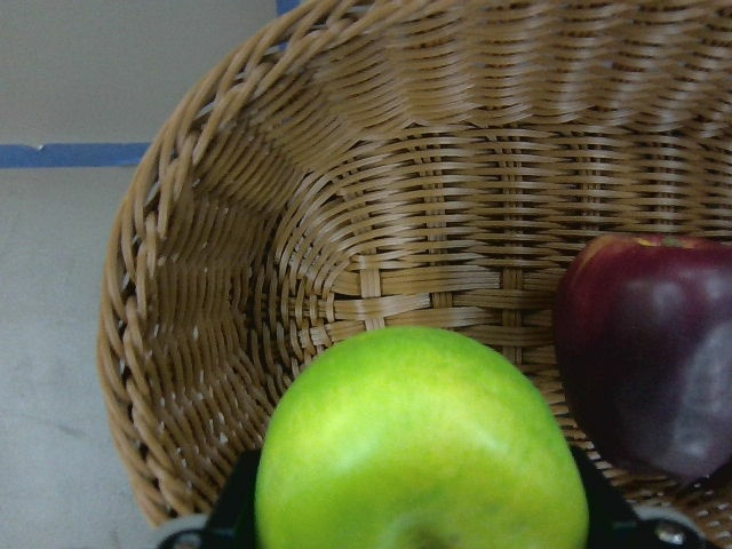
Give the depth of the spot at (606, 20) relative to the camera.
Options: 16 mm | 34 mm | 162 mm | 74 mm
162 mm
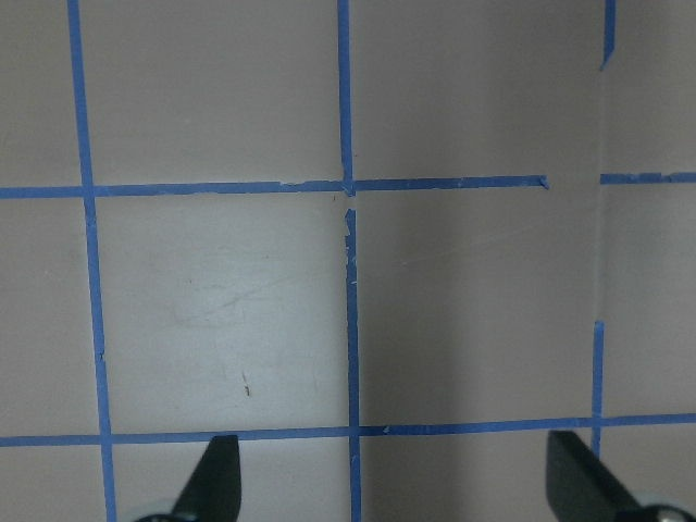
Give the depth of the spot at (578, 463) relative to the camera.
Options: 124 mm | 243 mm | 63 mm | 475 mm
124 mm
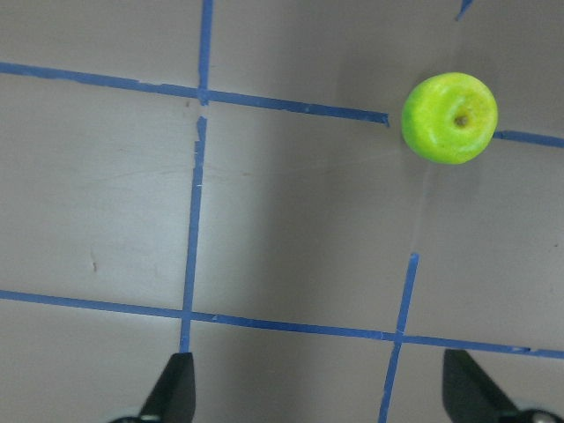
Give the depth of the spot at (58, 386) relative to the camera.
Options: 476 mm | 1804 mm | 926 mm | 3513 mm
476 mm
